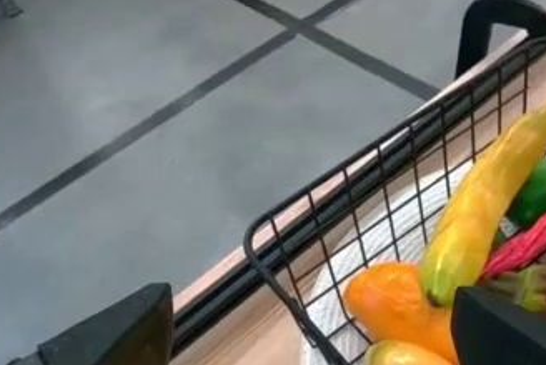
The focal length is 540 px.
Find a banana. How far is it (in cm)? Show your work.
Location: (496, 187)
Endpoints: (468, 170), (514, 197)
Size in the image = √((514 − 468)² + (197 − 170)²) = 53 px
True size ≈ 3.6 cm
Distance from the camera = focal length × true size / size in the image = 540 × 3.6 / 53 = 36.7 cm
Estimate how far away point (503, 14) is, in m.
0.563
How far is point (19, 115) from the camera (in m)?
2.167
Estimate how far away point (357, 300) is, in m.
0.374
